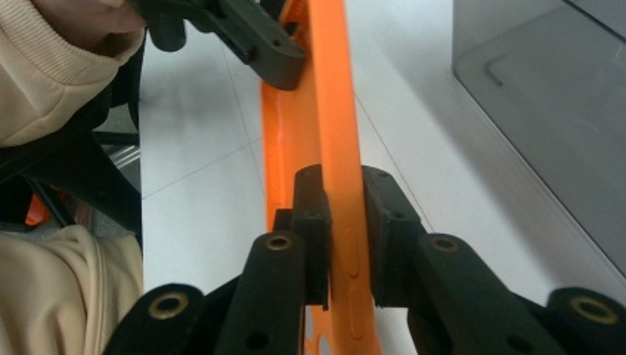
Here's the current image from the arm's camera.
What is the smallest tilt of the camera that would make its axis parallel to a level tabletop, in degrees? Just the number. 58
